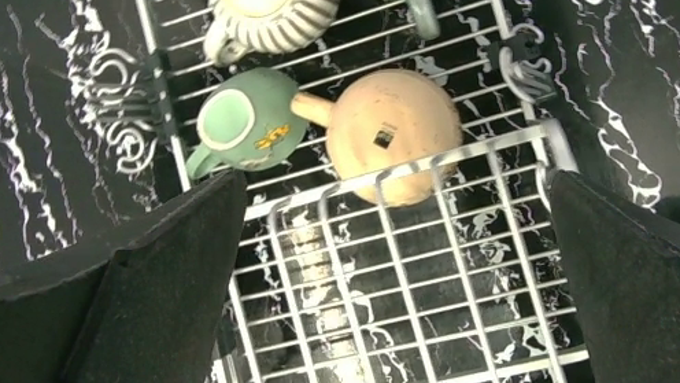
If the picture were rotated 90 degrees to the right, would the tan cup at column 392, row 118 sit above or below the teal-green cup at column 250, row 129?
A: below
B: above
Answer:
A
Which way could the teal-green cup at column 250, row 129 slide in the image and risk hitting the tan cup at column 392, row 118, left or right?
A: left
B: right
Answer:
B
